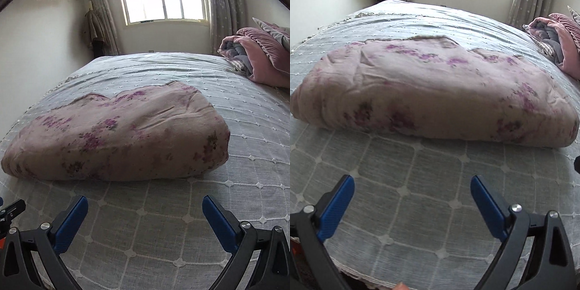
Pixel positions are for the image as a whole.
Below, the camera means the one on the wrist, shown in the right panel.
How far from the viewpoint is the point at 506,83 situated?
0.617ft

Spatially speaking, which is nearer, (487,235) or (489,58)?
(487,235)

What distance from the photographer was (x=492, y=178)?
0.710ft

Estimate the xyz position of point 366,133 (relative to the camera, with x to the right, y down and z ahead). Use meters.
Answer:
(-0.105, -0.017, 0.219)

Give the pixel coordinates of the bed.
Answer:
(417, 190)

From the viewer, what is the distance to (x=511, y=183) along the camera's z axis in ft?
0.711

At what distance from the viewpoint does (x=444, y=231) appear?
169 mm

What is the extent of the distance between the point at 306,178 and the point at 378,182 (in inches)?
4.53

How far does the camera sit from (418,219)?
0.173 m

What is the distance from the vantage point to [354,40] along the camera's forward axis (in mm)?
390

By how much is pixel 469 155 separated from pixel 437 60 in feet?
0.489

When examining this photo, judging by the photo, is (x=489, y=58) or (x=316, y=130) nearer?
(x=316, y=130)

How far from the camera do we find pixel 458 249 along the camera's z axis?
159 mm

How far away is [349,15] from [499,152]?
1150 millimetres

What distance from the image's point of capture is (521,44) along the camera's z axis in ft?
2.167

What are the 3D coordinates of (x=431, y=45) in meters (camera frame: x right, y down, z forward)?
(-0.001, -0.206, 0.276)

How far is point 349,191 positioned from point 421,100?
0.115 metres

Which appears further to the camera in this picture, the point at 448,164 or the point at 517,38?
the point at 517,38
